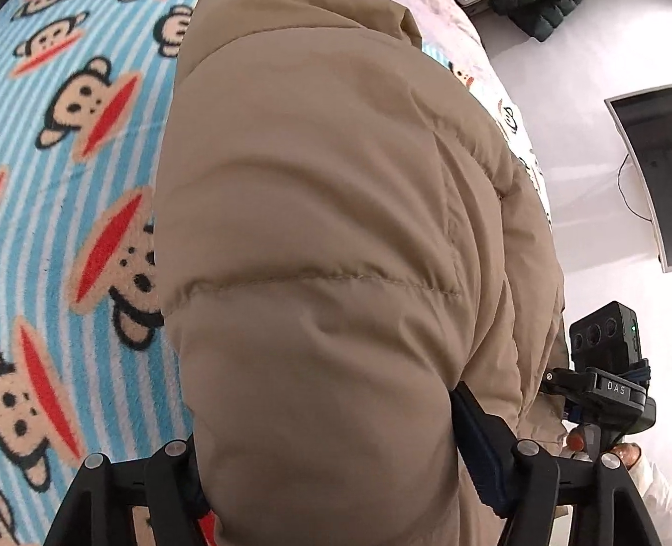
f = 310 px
Q1. If I'm looking through this camera, how far away is point (x=298, y=424) in metres? Number only.
A1. 0.071

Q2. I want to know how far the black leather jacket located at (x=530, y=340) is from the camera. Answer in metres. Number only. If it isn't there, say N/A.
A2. N/A

Q3. The tan puffer jacket located at (x=324, y=213) vs point (x=100, y=214), which is nearer the lens? If it isn't there, say N/A.
A3. tan puffer jacket located at (x=324, y=213)

